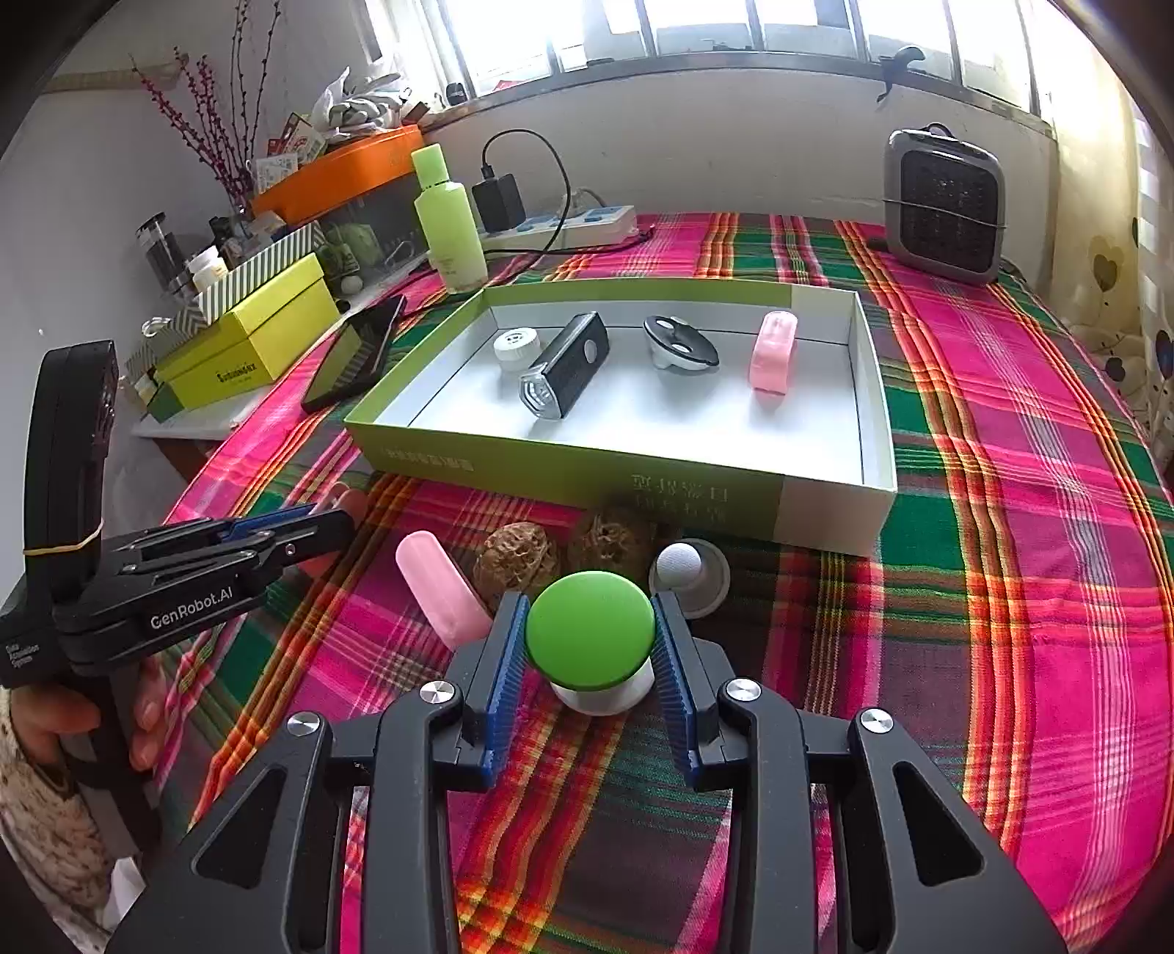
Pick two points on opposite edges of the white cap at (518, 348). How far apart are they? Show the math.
Real size: about 2.7 cm
Edges: (496, 357), (539, 341)
Apparent size = sqrt((539 - 496)^2 + (357 - 341)^2) = 46 px
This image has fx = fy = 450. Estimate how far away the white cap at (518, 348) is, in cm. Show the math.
Distance = focal length * real size / apparent size = 450 * 2.7 / 46 = 26.4 cm
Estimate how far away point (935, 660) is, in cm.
10.5
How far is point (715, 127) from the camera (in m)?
0.421
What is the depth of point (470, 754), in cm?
6.7
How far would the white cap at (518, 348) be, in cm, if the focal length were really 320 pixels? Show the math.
Distance = focal length * real size / apparent size = 320 * 2.7 / 46 = 18.8 cm
